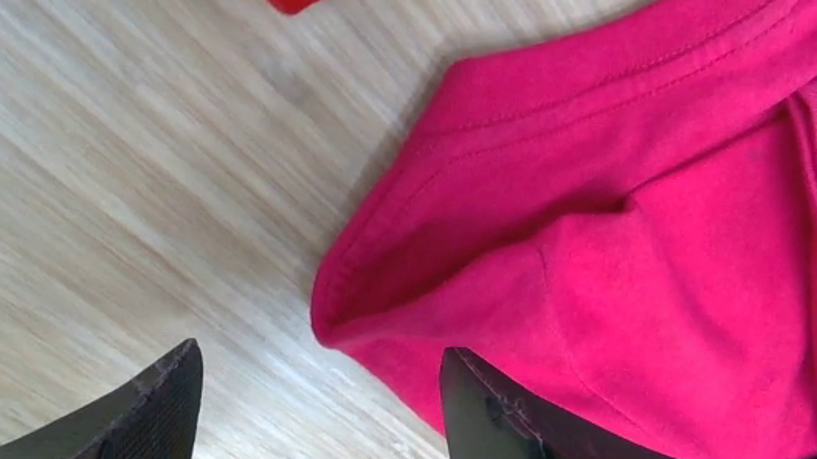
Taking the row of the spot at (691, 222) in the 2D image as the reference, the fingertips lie below it.
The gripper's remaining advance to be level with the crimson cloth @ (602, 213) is 4.3 cm.
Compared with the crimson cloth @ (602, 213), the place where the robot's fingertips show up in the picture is lower.
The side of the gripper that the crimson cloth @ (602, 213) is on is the right.
